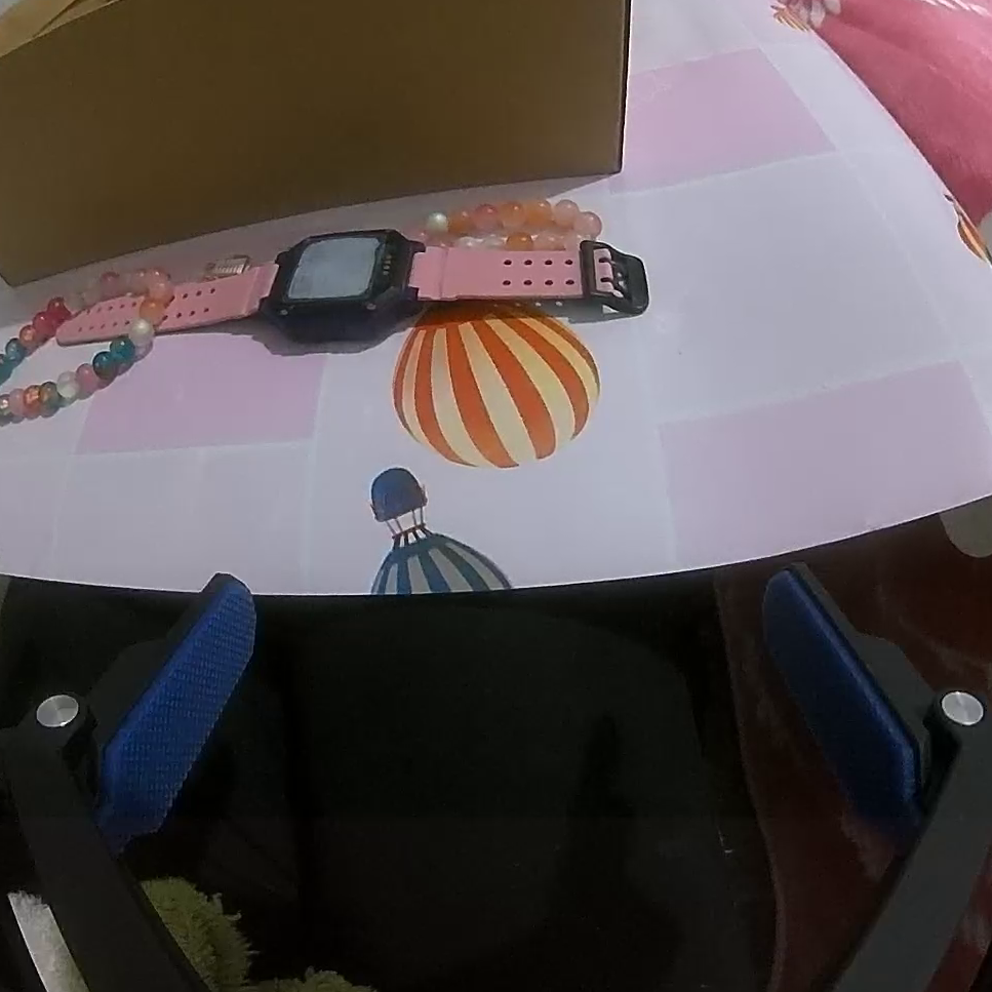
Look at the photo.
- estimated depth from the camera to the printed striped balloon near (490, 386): 18 centimetres
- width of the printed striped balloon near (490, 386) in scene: 6 centimetres
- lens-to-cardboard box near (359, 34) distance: 17 centimetres
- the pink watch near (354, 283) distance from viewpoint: 19 centimetres
